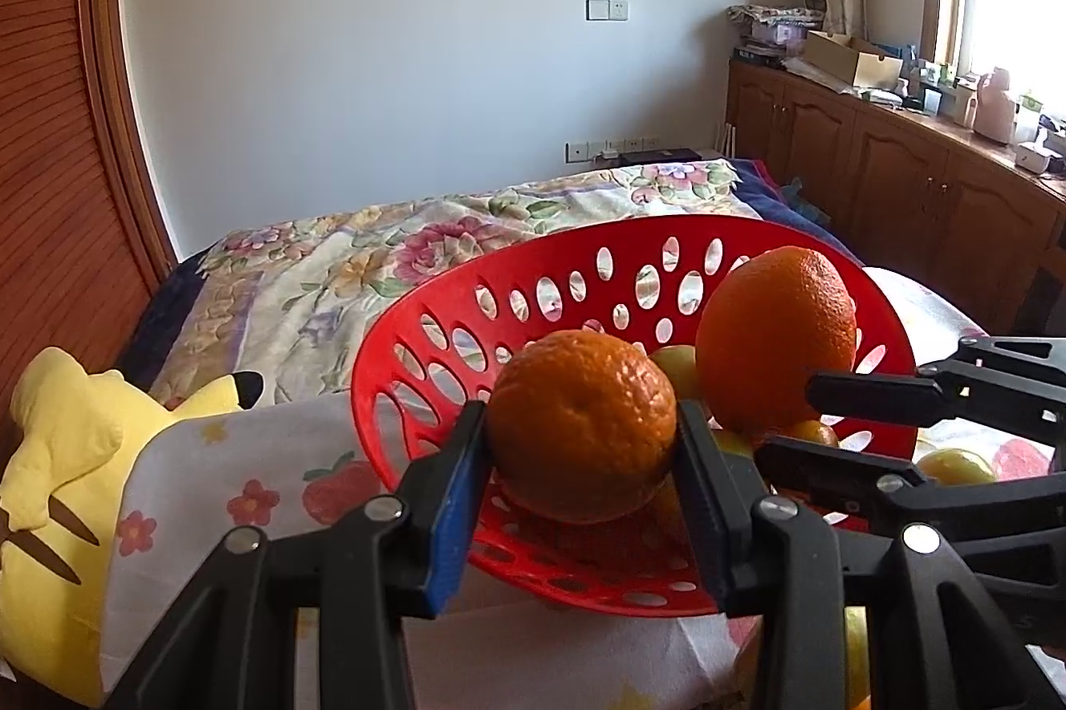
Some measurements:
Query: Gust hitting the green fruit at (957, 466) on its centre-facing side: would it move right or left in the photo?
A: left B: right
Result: B
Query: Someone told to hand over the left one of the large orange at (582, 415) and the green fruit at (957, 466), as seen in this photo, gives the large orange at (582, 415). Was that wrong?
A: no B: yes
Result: A
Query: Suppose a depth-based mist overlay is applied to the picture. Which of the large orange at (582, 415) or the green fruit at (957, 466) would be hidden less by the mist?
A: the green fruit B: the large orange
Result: B
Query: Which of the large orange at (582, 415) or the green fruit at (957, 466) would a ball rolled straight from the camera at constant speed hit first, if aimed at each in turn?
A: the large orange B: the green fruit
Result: A
